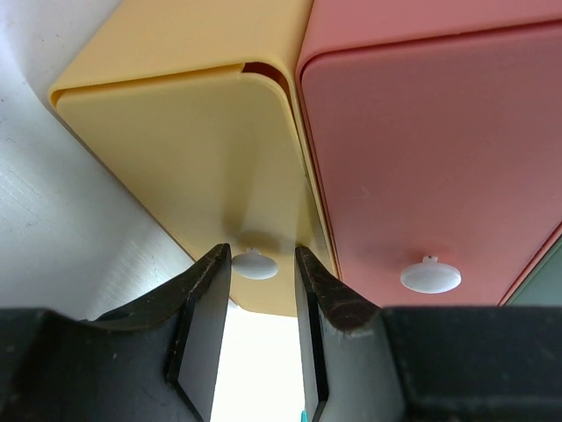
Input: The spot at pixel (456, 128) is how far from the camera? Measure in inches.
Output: Roughly 3 in.
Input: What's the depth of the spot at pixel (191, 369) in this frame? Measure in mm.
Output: Roughly 99 mm.
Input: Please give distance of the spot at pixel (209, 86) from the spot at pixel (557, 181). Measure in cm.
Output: Roughly 9 cm.
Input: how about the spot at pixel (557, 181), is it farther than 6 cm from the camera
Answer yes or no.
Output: Yes.
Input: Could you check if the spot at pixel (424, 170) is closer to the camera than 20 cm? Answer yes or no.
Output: Yes.
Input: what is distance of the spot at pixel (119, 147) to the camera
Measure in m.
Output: Roughly 0.11 m.
